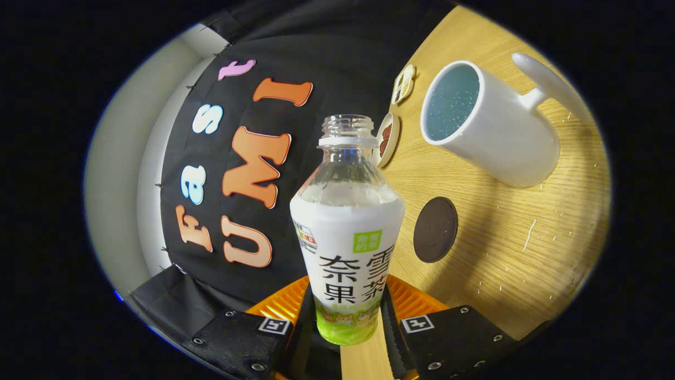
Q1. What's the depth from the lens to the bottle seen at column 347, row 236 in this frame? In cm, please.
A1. 7.2 centimeters from the camera.

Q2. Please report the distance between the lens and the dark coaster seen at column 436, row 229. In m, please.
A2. It's 0.189 meters away.

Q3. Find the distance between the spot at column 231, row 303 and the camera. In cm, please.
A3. The depth is 70.5 centimeters.

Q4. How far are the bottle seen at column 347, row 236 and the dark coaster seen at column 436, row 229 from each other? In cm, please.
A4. It comes to 16.6 centimeters.

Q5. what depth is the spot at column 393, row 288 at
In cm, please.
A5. Roughly 10.3 centimeters.

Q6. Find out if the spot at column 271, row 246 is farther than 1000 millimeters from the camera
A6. No

